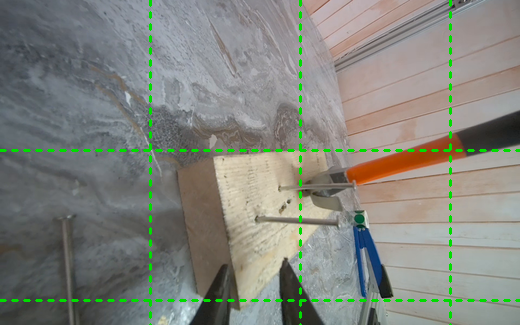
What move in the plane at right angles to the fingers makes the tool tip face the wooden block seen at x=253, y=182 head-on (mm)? Left: 1 millimeter, up: 25 millimeters.
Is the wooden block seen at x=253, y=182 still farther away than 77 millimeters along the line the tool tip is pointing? No.
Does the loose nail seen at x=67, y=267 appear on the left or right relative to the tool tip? Left.
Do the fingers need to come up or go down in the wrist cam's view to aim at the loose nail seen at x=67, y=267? Up.
